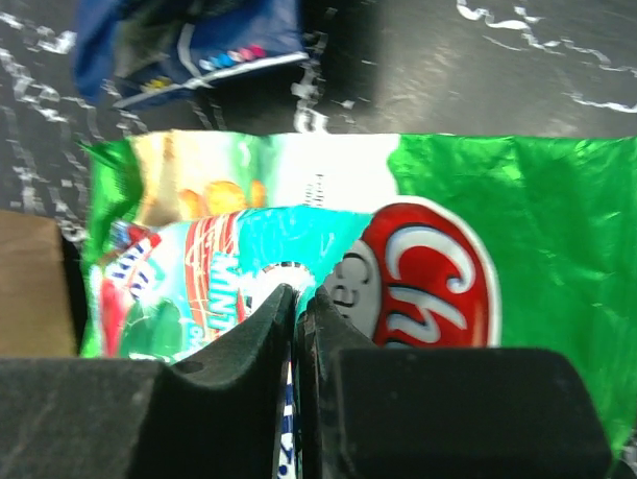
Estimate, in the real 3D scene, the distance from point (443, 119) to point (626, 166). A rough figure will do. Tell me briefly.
Roughly 7 cm.

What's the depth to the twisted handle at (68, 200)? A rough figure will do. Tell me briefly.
I'd need a view that shows the twisted handle, and this one doesn't.

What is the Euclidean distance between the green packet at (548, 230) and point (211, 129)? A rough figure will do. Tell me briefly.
I get 20 cm.

